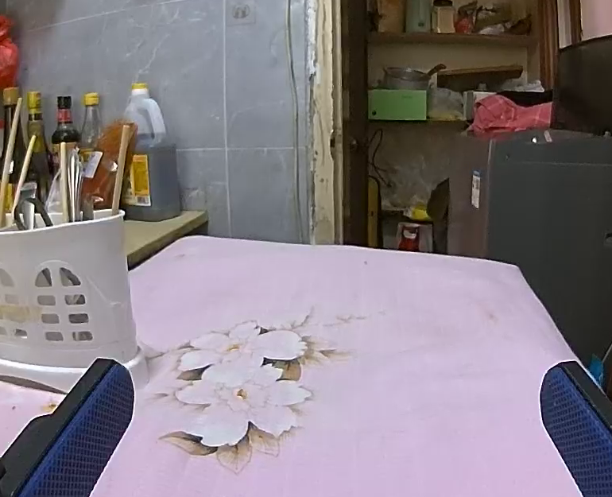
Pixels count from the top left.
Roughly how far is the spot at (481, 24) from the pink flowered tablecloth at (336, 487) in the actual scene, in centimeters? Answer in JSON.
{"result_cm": 211.4}
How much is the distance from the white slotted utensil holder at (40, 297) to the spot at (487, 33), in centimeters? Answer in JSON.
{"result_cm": 206.3}
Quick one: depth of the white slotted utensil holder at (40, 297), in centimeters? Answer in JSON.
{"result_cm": 31.0}
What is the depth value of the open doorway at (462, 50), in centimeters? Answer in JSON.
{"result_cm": 193.3}
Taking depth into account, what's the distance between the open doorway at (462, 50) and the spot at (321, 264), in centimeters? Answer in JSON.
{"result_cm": 173.4}
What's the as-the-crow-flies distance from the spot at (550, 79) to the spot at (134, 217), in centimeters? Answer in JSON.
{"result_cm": 174.0}
